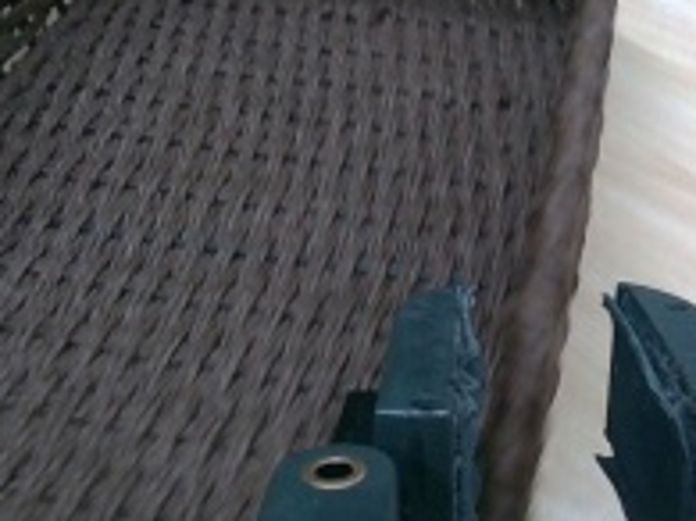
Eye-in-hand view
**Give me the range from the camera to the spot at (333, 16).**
37.0 centimetres

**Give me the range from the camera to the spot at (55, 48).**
37.2 centimetres

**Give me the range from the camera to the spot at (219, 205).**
29.8 centimetres

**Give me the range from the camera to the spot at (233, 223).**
29.0 centimetres

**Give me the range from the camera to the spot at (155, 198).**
30.5 centimetres

